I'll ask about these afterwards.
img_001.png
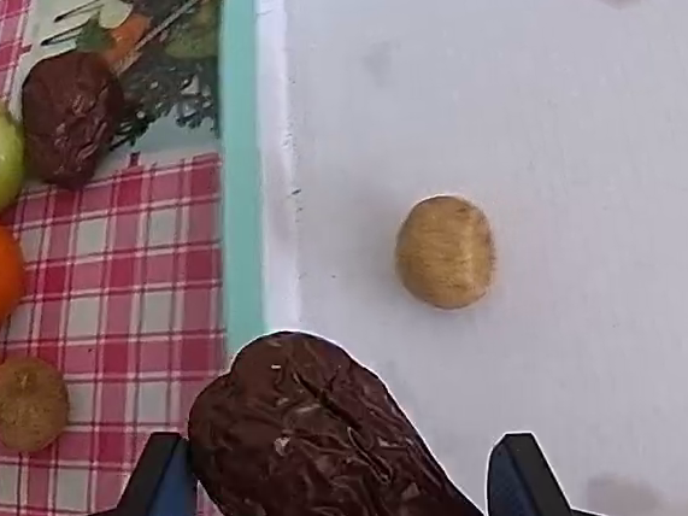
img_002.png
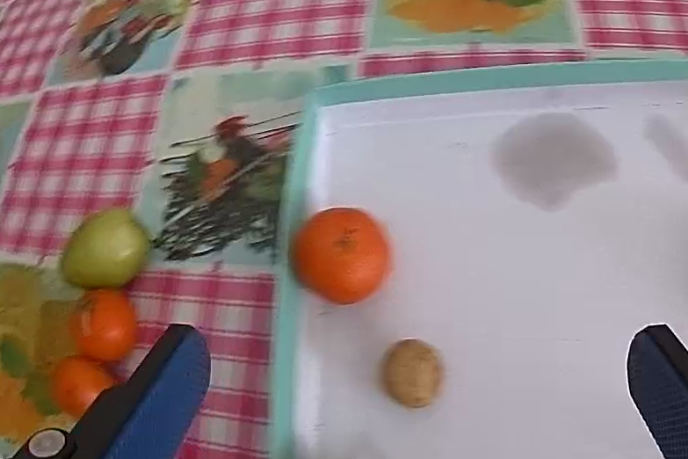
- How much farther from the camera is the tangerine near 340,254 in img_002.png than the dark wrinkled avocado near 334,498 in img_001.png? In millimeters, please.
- 101 millimetres.
